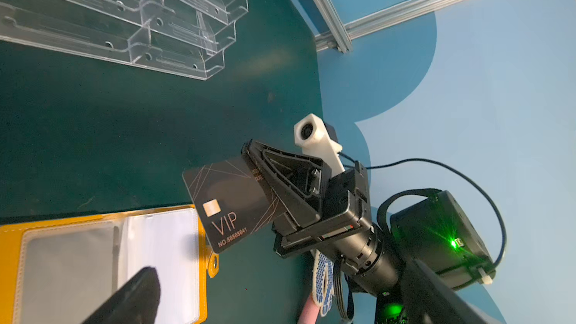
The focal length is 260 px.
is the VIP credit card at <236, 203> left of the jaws Yes.
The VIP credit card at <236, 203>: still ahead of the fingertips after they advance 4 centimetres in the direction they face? Yes.
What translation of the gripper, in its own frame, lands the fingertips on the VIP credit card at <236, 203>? 3.0 centimetres left, 4.6 centimetres down, 8.8 centimetres forward.
